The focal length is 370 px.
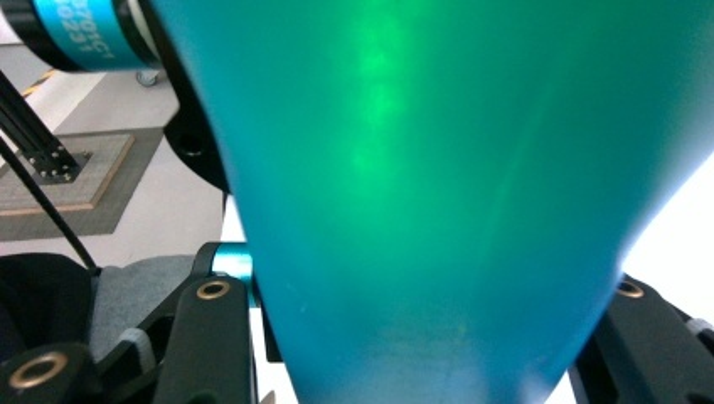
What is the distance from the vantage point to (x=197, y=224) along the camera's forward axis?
140.8 cm

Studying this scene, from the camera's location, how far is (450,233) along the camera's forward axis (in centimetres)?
4.6

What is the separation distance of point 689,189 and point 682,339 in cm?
33.9

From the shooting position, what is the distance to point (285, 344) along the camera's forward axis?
0.07 metres

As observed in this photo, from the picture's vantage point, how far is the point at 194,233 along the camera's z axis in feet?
4.53

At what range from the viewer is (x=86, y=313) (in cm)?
32.8

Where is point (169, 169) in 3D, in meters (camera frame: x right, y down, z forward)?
(-0.855, -0.148, 1.666)

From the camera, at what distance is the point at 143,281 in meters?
0.36

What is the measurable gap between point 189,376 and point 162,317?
27 mm

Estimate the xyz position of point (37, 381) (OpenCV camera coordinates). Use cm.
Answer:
(-4.8, 2.7, 5.5)

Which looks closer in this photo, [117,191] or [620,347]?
[620,347]

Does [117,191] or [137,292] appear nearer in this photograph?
[137,292]

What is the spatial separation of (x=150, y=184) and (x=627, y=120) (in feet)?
5.95

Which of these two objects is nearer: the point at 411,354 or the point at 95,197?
the point at 411,354

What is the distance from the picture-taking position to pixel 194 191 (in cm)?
155.1

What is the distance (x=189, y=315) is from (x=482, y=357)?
5.3 centimetres

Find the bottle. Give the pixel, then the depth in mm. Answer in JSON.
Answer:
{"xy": [420, 194], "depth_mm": 44}

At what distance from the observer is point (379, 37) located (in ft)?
0.12
